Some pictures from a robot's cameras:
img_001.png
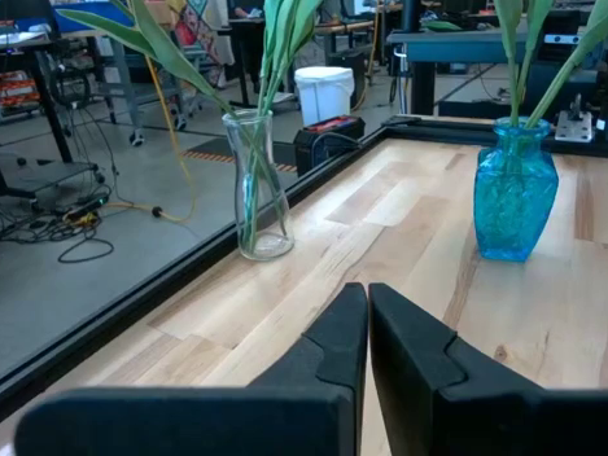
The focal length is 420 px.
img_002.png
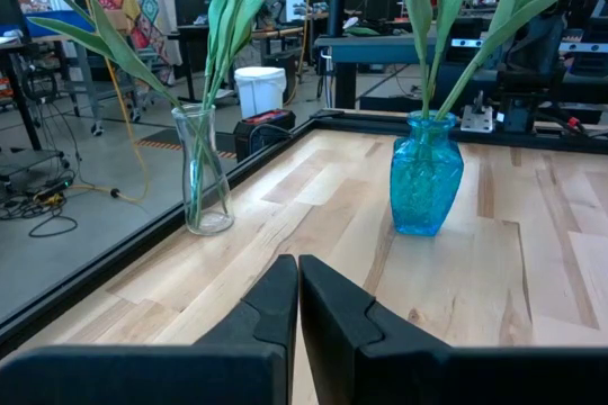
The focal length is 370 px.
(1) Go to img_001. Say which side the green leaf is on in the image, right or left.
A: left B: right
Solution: A: left
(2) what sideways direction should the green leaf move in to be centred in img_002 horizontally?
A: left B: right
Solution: B: right
